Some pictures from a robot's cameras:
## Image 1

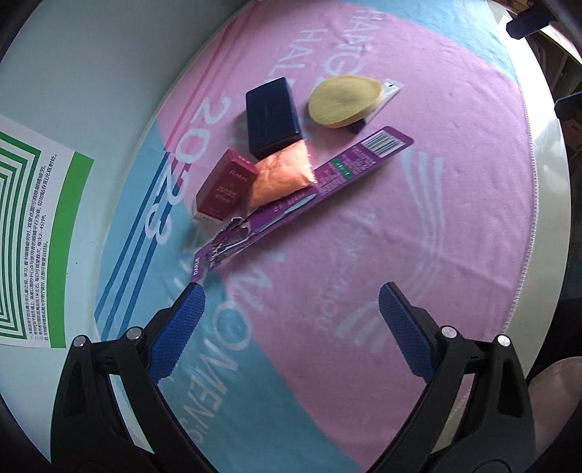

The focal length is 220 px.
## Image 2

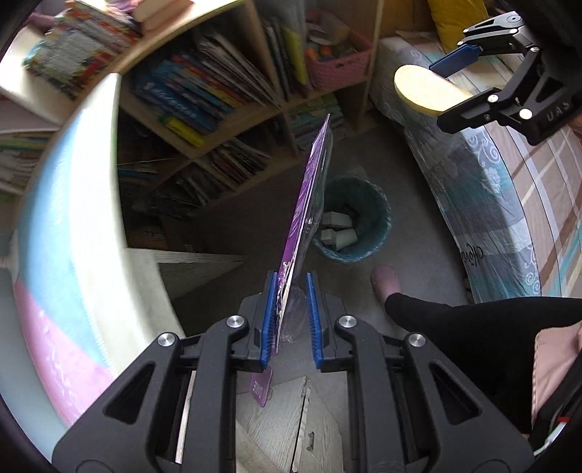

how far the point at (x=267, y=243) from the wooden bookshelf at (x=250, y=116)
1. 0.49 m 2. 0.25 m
1.
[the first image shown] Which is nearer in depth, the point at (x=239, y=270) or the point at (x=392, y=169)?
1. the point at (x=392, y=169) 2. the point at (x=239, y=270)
1.
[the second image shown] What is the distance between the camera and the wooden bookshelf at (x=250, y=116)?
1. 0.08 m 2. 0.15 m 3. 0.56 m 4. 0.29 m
3.
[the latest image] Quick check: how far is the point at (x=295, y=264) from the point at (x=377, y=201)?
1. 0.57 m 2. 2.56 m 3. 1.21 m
1.
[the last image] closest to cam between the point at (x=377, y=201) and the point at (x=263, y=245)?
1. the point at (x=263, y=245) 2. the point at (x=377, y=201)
2.
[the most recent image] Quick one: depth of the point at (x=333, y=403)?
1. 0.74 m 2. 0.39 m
1.
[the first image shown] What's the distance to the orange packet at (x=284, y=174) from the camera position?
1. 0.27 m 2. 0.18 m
2.
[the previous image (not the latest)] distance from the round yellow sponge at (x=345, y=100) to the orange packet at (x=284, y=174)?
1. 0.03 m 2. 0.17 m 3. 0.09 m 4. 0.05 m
3.
